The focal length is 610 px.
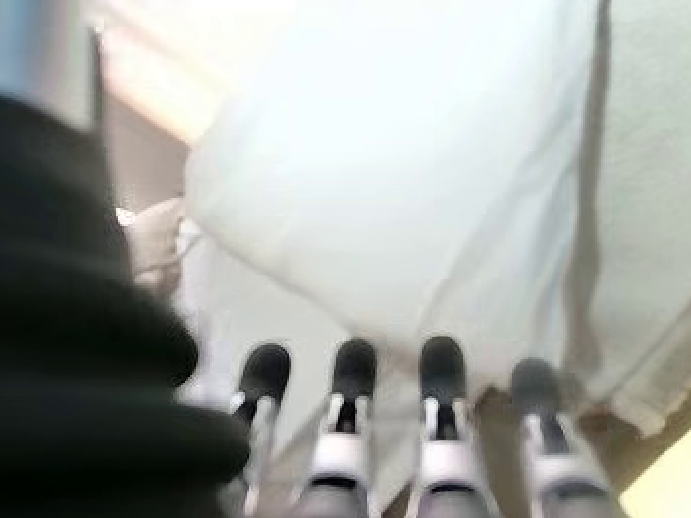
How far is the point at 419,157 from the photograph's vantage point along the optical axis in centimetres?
69.9

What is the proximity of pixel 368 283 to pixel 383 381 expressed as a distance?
0.140m

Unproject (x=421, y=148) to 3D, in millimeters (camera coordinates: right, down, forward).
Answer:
(86, -128, 705)

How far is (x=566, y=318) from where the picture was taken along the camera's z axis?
568 millimetres

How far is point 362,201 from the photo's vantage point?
742 mm

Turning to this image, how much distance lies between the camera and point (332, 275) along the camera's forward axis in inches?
28.94

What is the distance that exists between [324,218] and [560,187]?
30.4 centimetres

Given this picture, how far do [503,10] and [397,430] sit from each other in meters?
0.512

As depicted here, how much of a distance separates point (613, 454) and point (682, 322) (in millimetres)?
149

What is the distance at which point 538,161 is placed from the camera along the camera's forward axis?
0.597 meters

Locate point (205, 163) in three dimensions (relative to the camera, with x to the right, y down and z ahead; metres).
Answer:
(-0.279, -0.190, 1.246)

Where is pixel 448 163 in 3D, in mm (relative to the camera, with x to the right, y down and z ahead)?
(111, -104, 661)

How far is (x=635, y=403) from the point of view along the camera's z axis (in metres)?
0.595

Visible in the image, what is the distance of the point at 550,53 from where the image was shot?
62.7 centimetres

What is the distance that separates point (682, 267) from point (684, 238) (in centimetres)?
2.9

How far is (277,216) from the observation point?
883mm

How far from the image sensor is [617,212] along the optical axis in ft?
2.027

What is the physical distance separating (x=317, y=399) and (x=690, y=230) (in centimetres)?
45.4
